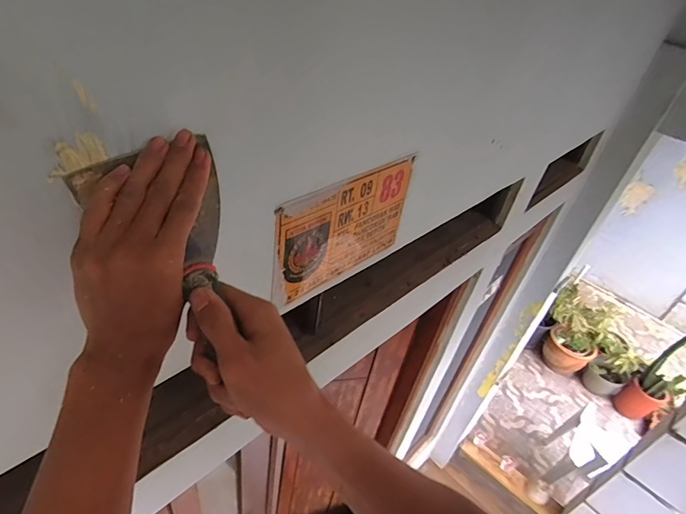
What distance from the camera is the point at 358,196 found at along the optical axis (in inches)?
20.38

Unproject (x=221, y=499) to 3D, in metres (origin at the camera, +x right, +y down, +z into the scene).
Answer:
(-0.643, 1.282, 2.134)

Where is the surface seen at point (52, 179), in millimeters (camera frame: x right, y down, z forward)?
(-184, -49, 249)

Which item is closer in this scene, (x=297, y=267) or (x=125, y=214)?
(x=125, y=214)

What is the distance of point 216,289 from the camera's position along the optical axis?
0.959 ft

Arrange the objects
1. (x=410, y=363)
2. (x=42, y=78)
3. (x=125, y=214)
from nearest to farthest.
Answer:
(x=42, y=78) → (x=125, y=214) → (x=410, y=363)

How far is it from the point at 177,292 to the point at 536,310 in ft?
6.203

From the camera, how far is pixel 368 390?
1.532m

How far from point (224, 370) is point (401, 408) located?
1.524 m

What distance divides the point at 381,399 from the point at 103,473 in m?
1.434

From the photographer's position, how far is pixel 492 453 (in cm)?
255.5

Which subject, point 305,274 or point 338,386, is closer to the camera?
point 305,274

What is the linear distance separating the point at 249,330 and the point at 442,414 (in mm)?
2358

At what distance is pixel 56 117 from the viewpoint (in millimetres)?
234

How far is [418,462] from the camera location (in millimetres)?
2622

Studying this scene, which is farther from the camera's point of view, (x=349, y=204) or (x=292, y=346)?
(x=349, y=204)

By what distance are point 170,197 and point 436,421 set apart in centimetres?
244.1

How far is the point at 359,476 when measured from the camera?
30.7 cm

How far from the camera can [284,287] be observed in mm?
500

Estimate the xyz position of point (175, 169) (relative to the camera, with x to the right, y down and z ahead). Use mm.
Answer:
(-116, -61, 276)

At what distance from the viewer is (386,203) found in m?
0.576

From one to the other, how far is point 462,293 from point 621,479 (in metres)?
1.351

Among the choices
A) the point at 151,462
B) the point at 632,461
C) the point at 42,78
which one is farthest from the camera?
the point at 632,461
